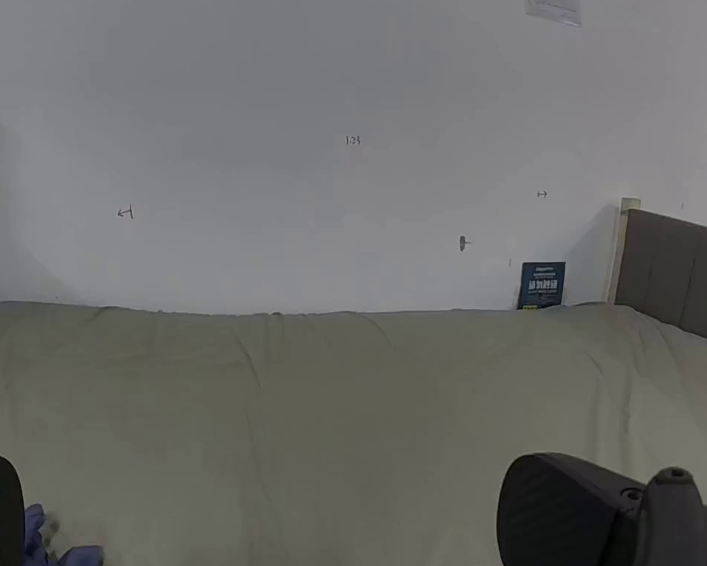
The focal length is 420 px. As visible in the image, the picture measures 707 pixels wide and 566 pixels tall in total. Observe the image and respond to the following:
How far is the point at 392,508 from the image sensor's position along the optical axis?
0.499 m

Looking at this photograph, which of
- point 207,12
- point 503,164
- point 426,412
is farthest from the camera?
point 503,164

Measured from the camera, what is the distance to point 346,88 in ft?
3.548

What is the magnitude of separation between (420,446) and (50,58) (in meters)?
1.369

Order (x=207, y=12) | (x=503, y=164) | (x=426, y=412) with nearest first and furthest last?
(x=426, y=412)
(x=207, y=12)
(x=503, y=164)

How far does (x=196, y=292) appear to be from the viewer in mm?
1168

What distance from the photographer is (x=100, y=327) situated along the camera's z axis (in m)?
0.916

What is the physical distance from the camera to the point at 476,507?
0.504 metres

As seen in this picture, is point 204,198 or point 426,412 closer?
point 426,412

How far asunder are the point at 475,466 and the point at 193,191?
0.963m

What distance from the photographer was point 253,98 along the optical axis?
1047mm

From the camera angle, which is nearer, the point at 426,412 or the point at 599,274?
the point at 426,412

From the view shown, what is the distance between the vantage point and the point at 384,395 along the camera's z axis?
2.507 ft

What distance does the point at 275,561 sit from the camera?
1.318 ft

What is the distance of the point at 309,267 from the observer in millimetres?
1202

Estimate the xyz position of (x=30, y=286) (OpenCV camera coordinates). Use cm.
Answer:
(-102.6, 2.7, 107.5)

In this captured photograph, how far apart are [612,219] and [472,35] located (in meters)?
0.785

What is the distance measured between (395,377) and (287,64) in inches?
33.33

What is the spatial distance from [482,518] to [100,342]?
2.748 ft

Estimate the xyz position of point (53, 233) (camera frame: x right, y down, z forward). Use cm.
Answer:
(-90.2, -14.2, 104.6)

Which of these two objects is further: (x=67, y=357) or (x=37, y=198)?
(x=37, y=198)

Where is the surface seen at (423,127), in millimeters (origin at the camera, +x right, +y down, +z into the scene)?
(212, -437, 1147)

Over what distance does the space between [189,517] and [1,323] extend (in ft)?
2.757
